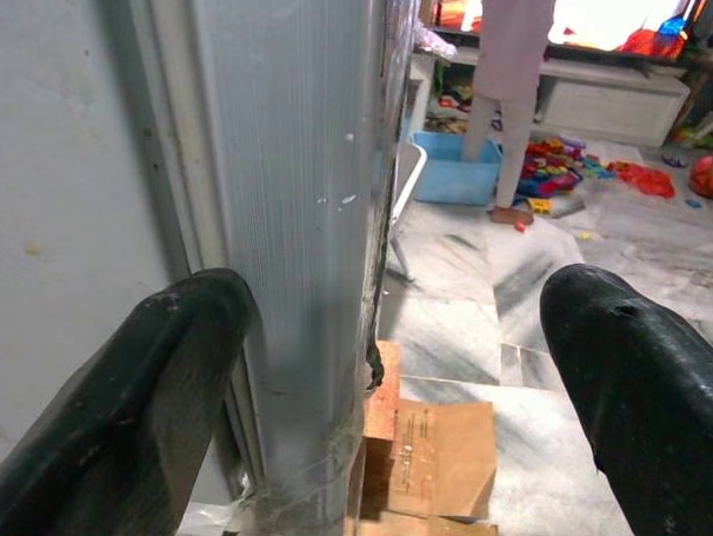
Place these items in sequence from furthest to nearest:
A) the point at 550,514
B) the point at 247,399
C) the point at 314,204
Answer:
1. the point at 550,514
2. the point at 247,399
3. the point at 314,204

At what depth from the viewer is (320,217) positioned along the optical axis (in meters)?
0.094

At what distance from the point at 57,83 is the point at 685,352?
0.345 feet

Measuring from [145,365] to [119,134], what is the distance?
4.6 centimetres

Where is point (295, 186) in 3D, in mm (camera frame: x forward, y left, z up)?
(90, 11, 15)

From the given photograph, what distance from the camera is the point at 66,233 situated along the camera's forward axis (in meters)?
0.100

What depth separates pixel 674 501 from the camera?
6.1 cm

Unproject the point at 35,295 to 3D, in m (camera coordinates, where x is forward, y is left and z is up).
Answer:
(0.110, 0.073, -0.006)

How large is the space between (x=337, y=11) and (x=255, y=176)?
0.032 m

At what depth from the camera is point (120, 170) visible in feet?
0.300

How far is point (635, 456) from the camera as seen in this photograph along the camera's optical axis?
68 mm

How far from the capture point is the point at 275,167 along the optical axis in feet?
0.288

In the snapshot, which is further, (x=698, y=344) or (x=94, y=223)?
(x=94, y=223)

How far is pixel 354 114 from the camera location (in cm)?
8.4

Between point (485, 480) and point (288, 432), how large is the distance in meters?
0.909

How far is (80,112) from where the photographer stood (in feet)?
0.276

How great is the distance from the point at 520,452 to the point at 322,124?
105.0 cm

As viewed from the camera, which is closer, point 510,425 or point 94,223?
point 94,223

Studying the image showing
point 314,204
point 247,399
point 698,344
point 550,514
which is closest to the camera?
point 698,344

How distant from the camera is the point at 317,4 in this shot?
0.237ft

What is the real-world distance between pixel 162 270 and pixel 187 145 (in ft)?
0.104

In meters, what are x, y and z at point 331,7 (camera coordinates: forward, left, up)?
(0.073, 0.004, 0.040)

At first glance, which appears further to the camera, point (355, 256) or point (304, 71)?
point (355, 256)
